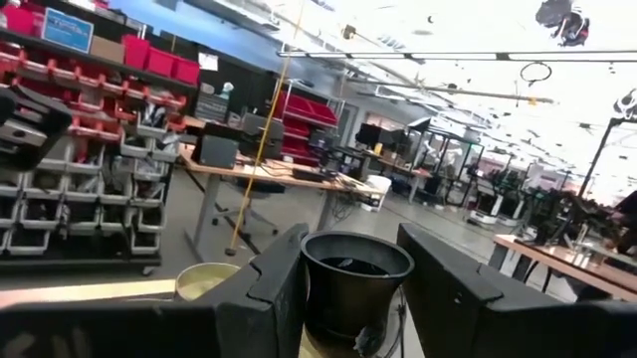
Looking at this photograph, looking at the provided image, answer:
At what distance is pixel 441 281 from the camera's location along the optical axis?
2.85 inches

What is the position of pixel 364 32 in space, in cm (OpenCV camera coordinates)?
(72.1, -245.2, 527.3)

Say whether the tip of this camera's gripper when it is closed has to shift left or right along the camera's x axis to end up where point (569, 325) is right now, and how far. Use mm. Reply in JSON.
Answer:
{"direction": "right", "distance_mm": 20}

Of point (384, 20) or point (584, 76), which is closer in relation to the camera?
point (584, 76)

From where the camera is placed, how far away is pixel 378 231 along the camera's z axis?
14.347 ft

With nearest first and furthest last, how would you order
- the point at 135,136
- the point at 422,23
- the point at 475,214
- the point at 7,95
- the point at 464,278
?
the point at 464,278, the point at 7,95, the point at 135,136, the point at 422,23, the point at 475,214

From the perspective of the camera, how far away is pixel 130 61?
5.986 ft

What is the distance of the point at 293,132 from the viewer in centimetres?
537.8

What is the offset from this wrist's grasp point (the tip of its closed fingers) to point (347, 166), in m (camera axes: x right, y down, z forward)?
(0.446, -0.258, 5.388)

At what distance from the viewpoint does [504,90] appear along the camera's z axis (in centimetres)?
493.9

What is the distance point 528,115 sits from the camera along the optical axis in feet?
16.447

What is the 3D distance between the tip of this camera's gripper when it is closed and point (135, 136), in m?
2.133

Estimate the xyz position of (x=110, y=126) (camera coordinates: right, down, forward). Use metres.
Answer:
(-1.223, -0.313, 1.847)

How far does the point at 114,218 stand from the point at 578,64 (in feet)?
15.724

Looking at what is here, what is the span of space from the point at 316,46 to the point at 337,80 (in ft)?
2.270

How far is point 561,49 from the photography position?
361.2 cm

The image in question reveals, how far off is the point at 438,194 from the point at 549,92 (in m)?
2.302

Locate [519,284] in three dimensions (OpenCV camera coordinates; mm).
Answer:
(40, 21, 64)

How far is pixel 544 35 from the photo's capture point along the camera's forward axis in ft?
11.952

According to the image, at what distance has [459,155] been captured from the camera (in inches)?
223.87

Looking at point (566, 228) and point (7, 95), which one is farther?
point (566, 228)

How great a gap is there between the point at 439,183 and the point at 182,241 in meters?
4.623

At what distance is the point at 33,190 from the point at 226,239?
1463mm

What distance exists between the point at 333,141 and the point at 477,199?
2.699m

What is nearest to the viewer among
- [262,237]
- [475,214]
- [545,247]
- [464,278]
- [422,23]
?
[464,278]

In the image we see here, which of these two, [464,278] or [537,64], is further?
[537,64]

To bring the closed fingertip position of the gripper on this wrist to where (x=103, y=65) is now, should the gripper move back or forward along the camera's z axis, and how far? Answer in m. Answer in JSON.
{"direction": "forward", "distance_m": 1.625}
